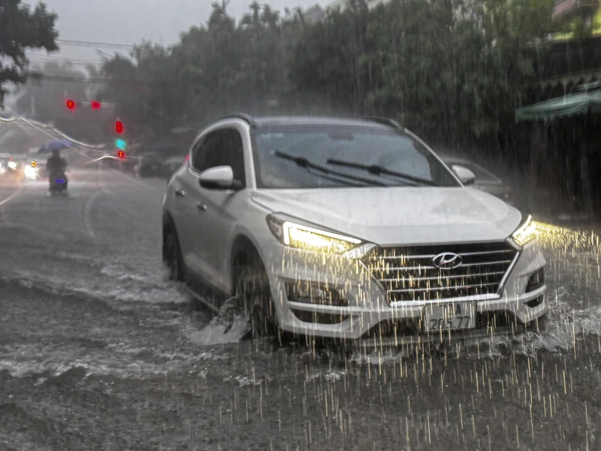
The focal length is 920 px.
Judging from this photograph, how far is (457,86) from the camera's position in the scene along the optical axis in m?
24.9

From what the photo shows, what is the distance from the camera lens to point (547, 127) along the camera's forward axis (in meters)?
25.3

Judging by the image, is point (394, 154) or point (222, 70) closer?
point (394, 154)

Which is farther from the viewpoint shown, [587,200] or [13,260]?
[587,200]

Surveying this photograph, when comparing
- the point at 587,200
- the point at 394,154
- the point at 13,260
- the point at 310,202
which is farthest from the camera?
the point at 587,200

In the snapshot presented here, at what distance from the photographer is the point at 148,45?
73.7 metres

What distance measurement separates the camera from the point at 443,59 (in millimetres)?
25131

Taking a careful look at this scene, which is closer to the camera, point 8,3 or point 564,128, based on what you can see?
point 564,128

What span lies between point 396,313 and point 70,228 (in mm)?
12837

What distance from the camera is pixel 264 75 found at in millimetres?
50214

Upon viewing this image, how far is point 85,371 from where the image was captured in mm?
6183

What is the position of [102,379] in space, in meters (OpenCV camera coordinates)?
(-1.24, 0.98, 5.94)

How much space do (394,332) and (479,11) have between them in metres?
21.7

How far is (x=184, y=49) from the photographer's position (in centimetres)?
5811

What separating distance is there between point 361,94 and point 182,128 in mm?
31081

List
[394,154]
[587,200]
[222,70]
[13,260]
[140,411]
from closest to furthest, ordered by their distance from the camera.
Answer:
[140,411] → [394,154] → [13,260] → [587,200] → [222,70]

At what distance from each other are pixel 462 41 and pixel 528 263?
64.9 ft

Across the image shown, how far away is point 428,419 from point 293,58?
2874 centimetres

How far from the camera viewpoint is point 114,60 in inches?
3303

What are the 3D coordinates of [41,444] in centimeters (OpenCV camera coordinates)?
(-128, 110, 469)

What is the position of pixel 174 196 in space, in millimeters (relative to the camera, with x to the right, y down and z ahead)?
(-1161, -258, 8947)

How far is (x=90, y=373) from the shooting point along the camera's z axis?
20.1 feet

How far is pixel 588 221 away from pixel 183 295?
12861 mm
